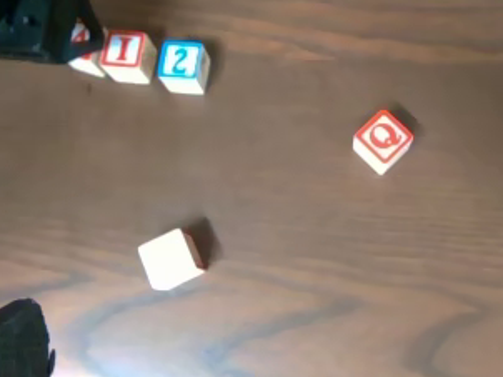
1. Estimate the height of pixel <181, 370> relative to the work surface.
0 millimeters
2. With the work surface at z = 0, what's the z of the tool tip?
288 millimeters
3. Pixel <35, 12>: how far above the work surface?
127 millimeters
